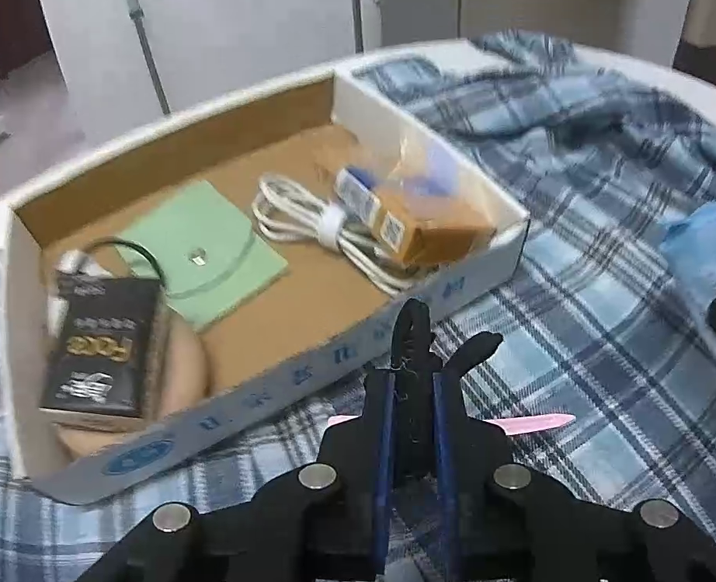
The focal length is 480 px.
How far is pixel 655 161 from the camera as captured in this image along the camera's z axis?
9.83 inches

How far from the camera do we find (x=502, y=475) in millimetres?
78

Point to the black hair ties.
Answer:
(412, 348)

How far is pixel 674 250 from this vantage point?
0.140 metres

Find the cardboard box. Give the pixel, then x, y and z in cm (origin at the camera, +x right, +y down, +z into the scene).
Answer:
(475, 270), at (5.0, -0.8, 19.8)

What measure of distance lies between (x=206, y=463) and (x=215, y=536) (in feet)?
0.385

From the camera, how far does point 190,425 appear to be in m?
0.161

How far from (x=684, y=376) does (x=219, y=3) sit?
1.308m

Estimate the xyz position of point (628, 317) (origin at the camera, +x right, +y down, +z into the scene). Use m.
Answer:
(0.131, 0.015, 0.206)

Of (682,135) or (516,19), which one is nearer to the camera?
(682,135)

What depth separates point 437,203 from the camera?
0.221m

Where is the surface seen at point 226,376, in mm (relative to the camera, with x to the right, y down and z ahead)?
(-58, 38, 203)

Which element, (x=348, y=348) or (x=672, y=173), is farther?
(x=672, y=173)

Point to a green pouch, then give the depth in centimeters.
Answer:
[202,259], 24.4 centimeters

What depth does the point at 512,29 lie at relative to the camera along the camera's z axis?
93.8 centimetres

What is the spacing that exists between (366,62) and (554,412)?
0.357 m

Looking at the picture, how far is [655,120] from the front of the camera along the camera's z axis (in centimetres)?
25.8

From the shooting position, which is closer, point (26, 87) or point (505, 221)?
point (505, 221)

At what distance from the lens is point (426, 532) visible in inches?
6.15

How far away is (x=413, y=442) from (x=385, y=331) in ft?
0.261
